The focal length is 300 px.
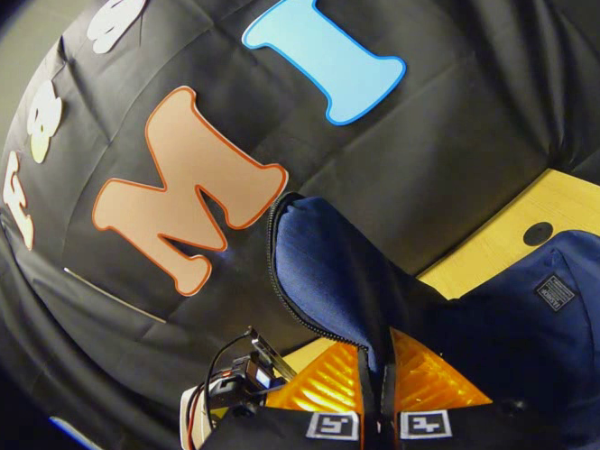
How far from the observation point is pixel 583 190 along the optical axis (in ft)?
1.050

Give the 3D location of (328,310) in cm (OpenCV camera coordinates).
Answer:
(1.1, 4.2, 11.9)

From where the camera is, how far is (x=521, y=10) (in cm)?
28.4

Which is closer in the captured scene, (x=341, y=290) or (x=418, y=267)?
(x=341, y=290)

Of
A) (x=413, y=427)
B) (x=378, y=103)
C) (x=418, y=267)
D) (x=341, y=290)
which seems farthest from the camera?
(x=418, y=267)

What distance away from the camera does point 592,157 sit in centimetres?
36.8

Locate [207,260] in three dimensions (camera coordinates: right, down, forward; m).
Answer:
(-0.194, 0.081, 0.572)

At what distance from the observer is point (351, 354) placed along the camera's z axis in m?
0.111

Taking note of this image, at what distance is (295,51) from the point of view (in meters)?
0.424

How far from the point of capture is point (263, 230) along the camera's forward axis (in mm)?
544

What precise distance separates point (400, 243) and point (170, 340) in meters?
0.708

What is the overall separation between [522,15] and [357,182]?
53.2 centimetres

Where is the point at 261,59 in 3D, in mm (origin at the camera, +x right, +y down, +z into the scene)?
(-91, -328, 440)

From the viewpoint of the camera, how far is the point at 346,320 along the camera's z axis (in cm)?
11.5

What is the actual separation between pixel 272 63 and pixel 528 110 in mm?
500

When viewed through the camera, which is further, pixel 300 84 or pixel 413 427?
pixel 300 84

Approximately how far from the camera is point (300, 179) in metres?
0.502

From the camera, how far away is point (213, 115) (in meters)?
0.472

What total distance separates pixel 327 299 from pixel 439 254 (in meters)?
0.509

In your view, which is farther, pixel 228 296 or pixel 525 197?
pixel 228 296

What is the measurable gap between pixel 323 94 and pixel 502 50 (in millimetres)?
359

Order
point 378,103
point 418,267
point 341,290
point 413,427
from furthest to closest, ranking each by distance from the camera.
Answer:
point 418,267, point 378,103, point 341,290, point 413,427

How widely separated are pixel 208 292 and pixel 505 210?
67.9 cm
